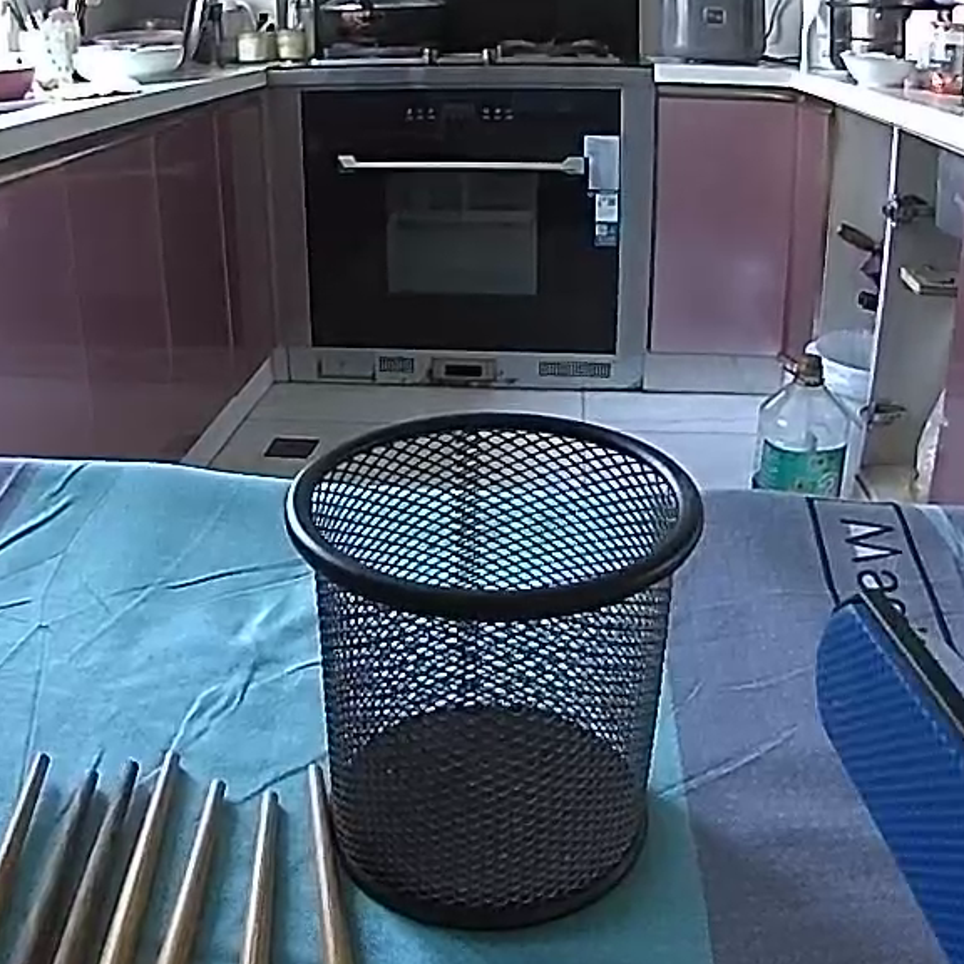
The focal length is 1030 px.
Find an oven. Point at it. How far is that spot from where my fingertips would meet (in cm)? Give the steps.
Where the fingertips would meet: pixel (401, 613), depth ≈ 12.9 cm
Oven: pixel (466, 216), depth ≈ 241.6 cm
Forward = object depth − fingertip depth = 241.6 − 12.9 = 228.7 cm
Right of the fingertips ≈ 17.1 cm
Down from the fingertips ≈ -30.3 cm
Total distance = √(forward² + right² + down²) = √(228.7² + 17.1² + (-30.3)²) = 231.3 cm
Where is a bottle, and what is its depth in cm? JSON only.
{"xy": [800, 427], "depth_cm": 168.7}
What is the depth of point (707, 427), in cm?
223.3
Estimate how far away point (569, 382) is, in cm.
248.6
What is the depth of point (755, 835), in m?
0.233
